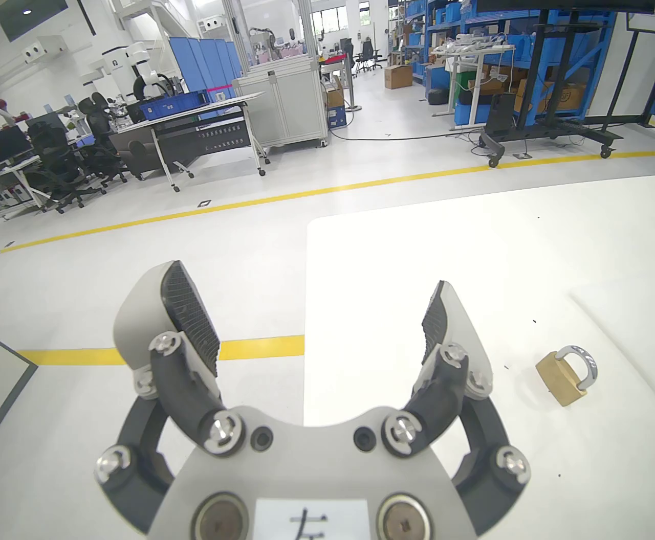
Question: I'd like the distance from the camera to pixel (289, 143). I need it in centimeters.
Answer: 330.8 centimeters

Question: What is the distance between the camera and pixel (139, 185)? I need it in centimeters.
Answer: 331.3 centimeters

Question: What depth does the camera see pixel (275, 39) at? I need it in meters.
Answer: 2.586 meters

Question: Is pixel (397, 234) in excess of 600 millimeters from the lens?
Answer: no

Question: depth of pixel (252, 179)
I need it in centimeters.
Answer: 266.2 centimeters

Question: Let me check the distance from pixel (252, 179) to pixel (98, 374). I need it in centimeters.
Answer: 216.9 centimeters

